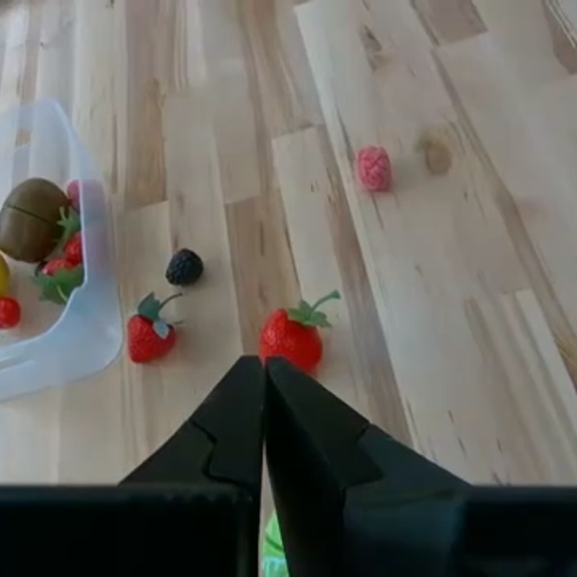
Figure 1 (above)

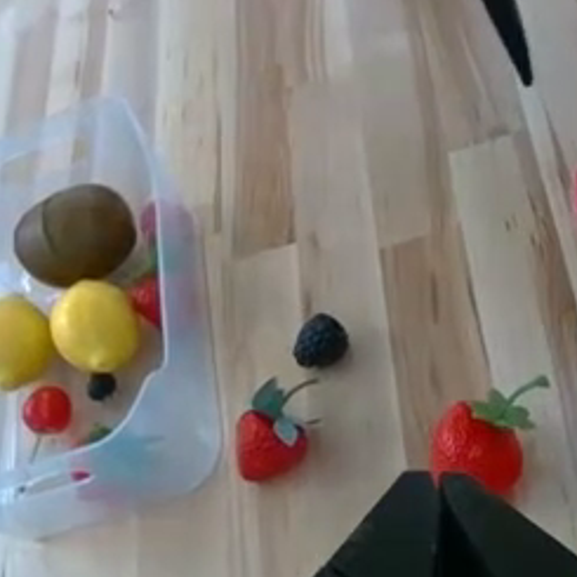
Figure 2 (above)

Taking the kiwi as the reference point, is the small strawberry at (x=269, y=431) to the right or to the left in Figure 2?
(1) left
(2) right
(2)
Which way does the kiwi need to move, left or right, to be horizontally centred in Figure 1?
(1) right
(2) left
(1)
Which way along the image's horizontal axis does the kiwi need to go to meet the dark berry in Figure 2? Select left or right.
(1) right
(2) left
(1)
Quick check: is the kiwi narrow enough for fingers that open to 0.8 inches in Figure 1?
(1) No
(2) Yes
(1)
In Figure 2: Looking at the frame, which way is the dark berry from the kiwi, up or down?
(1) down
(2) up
(1)
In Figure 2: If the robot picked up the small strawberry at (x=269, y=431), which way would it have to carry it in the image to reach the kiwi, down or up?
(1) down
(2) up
(2)
